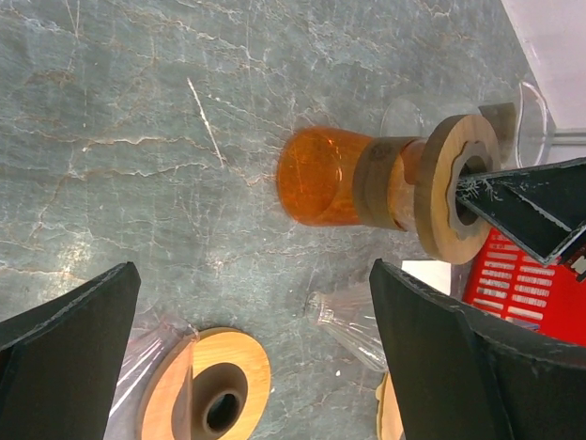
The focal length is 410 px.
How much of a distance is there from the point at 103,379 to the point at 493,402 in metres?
0.10

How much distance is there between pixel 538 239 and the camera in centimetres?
25.8

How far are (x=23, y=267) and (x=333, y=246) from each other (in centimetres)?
27.7

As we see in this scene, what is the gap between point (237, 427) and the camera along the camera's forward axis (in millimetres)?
340

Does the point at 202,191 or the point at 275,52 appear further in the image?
the point at 275,52

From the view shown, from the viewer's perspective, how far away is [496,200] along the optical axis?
0.27 meters

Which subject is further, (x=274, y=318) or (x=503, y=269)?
(x=503, y=269)

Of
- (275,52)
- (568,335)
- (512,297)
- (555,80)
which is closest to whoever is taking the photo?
(275,52)

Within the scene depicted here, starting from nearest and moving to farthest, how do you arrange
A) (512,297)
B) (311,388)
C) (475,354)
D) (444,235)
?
(475,354) → (444,235) → (311,388) → (512,297)

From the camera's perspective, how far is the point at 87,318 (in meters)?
0.10

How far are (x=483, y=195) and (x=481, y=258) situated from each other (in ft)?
1.38

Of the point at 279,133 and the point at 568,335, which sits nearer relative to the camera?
the point at 279,133

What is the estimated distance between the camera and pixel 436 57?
0.50m

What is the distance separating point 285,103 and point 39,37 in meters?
0.19

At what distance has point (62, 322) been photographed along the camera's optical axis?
0.09 metres

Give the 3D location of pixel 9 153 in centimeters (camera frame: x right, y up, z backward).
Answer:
(-15.5, 3.6, -20.9)

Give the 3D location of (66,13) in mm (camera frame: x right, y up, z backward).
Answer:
(-129, 117, -219)

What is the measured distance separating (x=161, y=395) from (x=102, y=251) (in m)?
0.11

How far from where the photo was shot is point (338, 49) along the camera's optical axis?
0.38 meters

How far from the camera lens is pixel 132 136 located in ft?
0.84

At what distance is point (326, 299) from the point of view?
0.42 metres

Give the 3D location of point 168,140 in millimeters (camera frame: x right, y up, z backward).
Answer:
(-86, 55, -273)
